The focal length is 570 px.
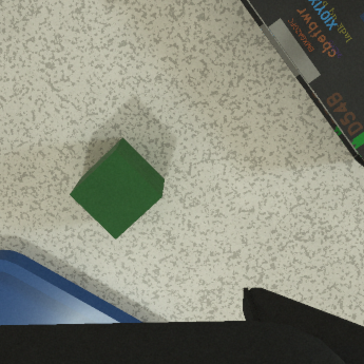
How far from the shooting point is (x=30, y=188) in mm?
244

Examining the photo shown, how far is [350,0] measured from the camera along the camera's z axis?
19.7cm

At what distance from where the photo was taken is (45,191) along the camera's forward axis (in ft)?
0.80

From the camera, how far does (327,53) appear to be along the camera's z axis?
0.20 m

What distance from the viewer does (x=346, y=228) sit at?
24.7 cm

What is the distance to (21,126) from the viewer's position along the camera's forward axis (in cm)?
23.6

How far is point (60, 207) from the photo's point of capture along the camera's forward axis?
0.806 feet
